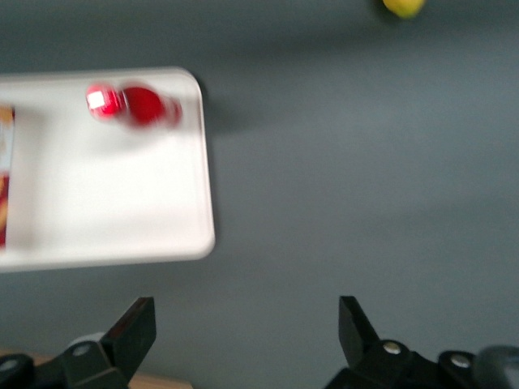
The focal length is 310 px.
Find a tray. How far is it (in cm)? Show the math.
Pixel: (121, 203)
Edge pixels: (99, 72), (108, 265)
Size in the image = sqrt((108 - 99)**2 + (265 - 72)**2) = 193 px
Real size ~ 27.7 cm
Distance from the camera = focal length * real size / size in the image = 310 * 27.7 / 193 = 44.5 cm
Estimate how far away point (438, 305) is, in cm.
51.4
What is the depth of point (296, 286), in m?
0.49
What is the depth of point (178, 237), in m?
0.47
